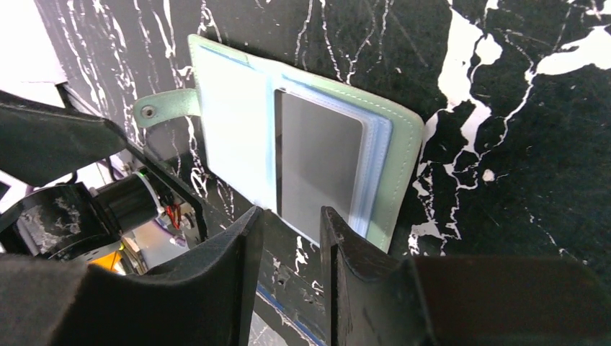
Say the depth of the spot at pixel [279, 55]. Its depth is about 6.2 inches.
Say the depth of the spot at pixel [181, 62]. Its depth is about 9.0 inches.
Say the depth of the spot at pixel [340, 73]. Its depth is about 5.4 inches.
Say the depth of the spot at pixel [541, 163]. Its depth is about 3.9 inches.
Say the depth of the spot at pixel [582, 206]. Its depth is about 3.8 inches.
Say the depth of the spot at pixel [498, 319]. Its depth is about 1.2 inches.
